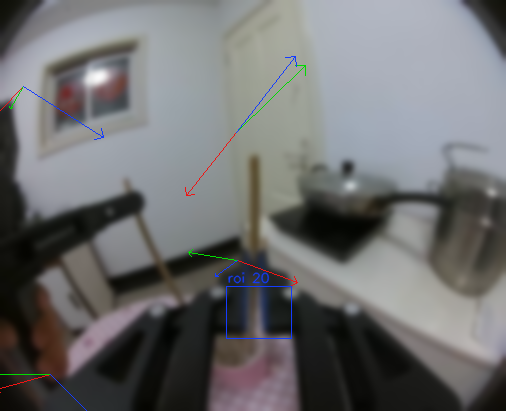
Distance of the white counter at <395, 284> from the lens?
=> Approximately 0.299 meters.
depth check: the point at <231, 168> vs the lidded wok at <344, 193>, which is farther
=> The point at <231, 168>.
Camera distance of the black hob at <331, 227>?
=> Approximately 0.490 meters.
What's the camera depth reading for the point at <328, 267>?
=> Approximately 0.400 meters.
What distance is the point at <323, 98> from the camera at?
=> Approximately 0.758 meters.
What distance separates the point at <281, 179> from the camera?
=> Approximately 1.198 meters.
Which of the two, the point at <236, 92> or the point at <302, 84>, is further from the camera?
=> The point at <236, 92>.
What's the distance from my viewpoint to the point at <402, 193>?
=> Approximately 0.317 meters.
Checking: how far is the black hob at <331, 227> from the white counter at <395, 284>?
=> Approximately 0.234 meters.
